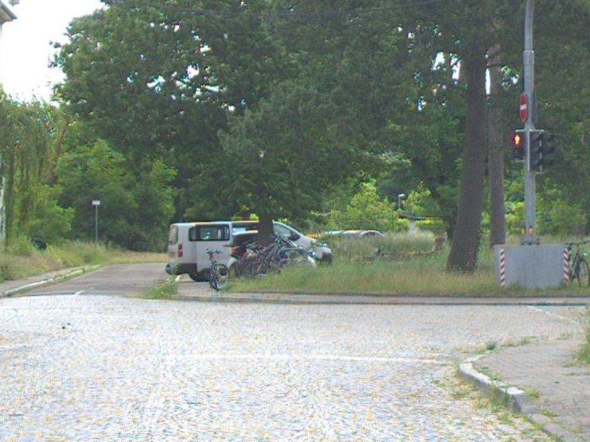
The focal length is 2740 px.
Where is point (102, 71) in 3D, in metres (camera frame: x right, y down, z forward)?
(-5.54, -4.27, 78.99)

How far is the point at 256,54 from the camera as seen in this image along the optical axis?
76.2 meters

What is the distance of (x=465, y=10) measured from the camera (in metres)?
62.2

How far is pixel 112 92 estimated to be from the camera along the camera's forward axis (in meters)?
77.1

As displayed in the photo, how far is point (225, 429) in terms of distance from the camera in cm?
1985

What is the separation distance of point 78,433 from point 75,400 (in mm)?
3860

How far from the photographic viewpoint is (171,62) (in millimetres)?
77921

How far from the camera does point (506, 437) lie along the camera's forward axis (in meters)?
20.0

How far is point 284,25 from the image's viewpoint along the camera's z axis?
7585 cm

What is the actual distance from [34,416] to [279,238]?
51241 mm

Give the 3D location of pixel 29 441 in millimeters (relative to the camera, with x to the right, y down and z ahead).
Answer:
(-1858, 1537, 19193)

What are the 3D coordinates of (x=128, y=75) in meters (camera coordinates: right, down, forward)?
(-4.68, -4.07, 77.04)

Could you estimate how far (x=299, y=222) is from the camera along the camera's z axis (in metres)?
78.8

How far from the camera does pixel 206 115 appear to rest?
254 feet
